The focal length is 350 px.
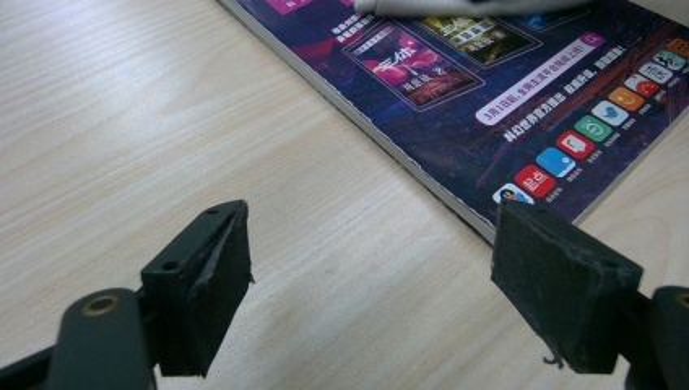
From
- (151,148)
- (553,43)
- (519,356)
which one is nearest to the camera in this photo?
(519,356)

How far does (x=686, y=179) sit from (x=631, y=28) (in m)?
0.096

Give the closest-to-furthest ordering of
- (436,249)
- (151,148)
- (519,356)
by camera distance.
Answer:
(519,356)
(436,249)
(151,148)

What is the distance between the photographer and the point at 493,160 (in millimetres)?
149

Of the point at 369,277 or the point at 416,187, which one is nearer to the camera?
the point at 369,277

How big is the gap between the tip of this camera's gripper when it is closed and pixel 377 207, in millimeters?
33

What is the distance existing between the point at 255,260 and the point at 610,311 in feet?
0.351

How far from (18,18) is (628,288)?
309 mm

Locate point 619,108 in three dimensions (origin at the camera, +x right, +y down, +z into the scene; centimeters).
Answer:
(13.0, -4.1, 16.4)

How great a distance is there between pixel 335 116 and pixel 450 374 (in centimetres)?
11.9

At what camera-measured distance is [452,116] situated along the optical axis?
0.533 feet

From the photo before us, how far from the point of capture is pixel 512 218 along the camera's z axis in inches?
3.40

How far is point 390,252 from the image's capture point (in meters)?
0.135

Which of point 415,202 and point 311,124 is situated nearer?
point 415,202

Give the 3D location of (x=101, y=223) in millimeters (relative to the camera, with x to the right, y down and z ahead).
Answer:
(-97, 12, 140)

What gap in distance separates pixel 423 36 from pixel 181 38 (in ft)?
0.452

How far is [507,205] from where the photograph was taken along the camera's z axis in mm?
89

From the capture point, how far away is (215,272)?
7.5 cm

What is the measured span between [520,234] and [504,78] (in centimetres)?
12.0

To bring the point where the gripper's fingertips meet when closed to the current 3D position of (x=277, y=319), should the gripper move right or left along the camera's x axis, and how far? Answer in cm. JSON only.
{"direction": "left", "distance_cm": 3.3}

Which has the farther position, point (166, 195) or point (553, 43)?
point (553, 43)

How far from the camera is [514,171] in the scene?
0.479 ft

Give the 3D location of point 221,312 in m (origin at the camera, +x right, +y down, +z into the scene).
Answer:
(-0.027, 0.027, 0.079)

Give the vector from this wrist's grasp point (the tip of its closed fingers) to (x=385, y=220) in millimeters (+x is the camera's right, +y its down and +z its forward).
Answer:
(7, 4, 30)

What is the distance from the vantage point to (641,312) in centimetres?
6.2

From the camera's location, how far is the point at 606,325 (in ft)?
0.211

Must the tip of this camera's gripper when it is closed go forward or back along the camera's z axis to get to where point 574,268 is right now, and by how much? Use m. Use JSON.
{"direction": "back", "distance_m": 0.045}
